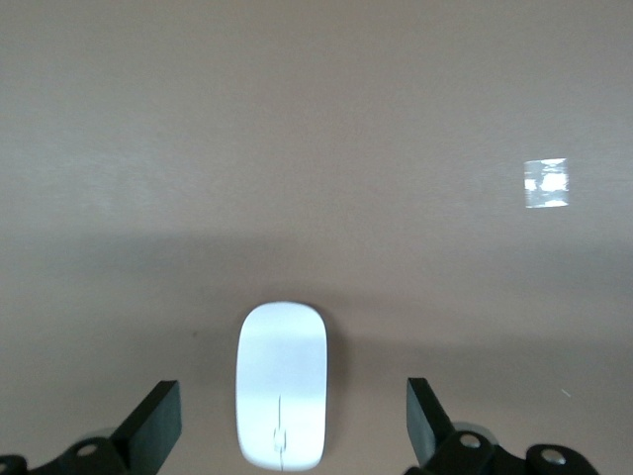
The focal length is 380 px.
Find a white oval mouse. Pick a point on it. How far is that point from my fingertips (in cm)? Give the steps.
Where the fingertips would meet: pixel (295, 386), depth: about 16.4 cm
White oval mouse: pixel (282, 348), depth: about 24.2 cm
Ahead = object depth - fingertip depth = 24.2 - 16.4 = 7.8 cm
Right of the fingertips: about -1.3 cm
Down from the fingertips: about 0.5 cm
Total distance = sqrt(ahead^2 + right^2 + down^2) = sqrt(7.8^2 + (-1.3)^2 + 0.5^2) = 7.9 cm
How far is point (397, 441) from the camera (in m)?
0.256
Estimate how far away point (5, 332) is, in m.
0.273
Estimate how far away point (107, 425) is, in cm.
27.2
